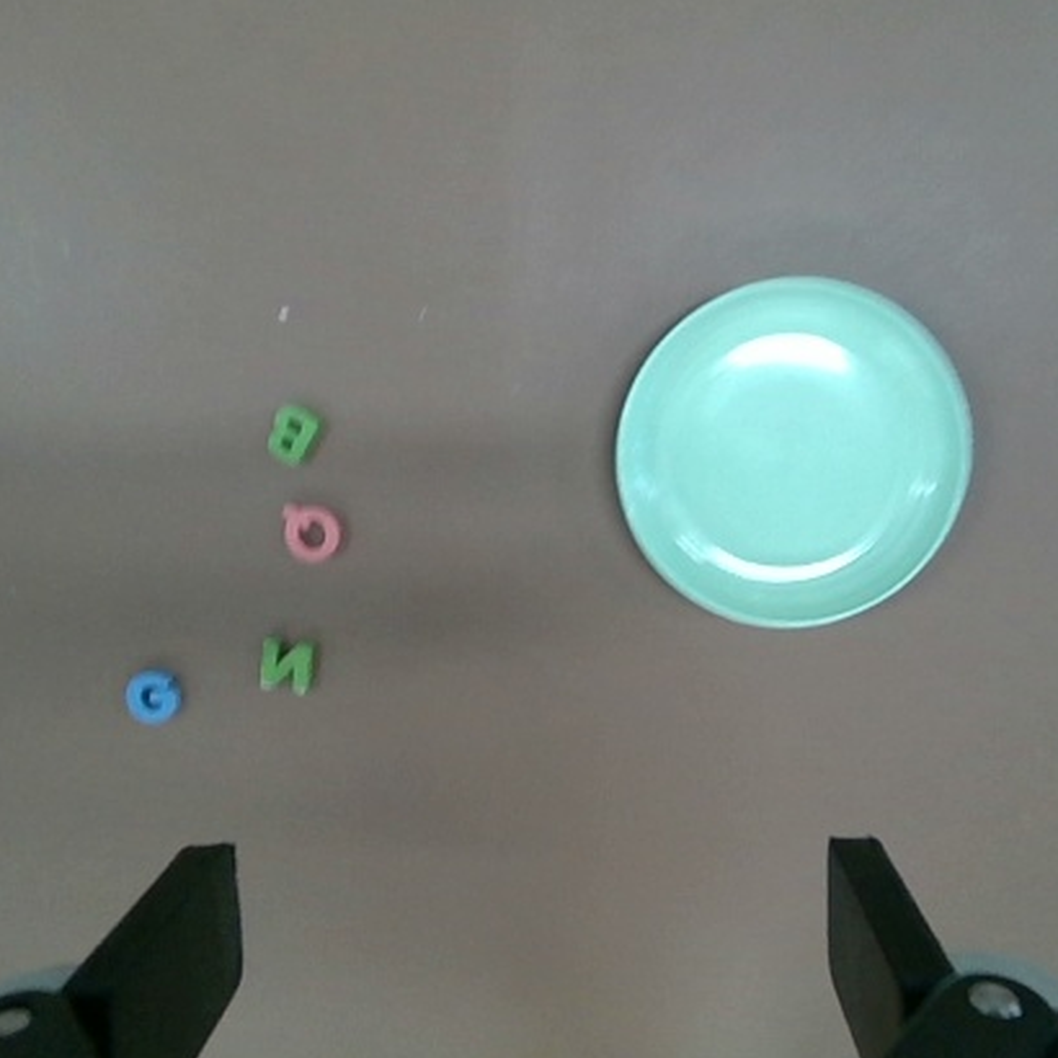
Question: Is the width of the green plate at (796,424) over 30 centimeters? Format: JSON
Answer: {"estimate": false}

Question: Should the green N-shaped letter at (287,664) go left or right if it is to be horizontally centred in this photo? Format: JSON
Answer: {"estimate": "right"}

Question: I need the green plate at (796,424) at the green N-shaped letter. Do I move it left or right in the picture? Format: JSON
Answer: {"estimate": "left"}

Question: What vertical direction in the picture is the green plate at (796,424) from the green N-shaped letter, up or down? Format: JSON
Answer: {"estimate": "up"}

